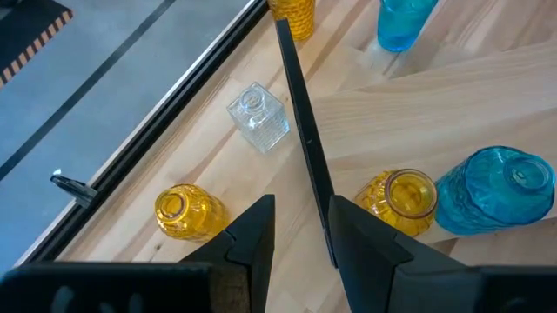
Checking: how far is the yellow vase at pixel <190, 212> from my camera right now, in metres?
0.286 m.
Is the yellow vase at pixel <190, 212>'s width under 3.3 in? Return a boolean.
True
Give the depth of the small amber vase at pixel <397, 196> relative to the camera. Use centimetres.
20.0 cm.
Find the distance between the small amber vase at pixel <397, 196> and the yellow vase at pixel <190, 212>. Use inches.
7.7 in.
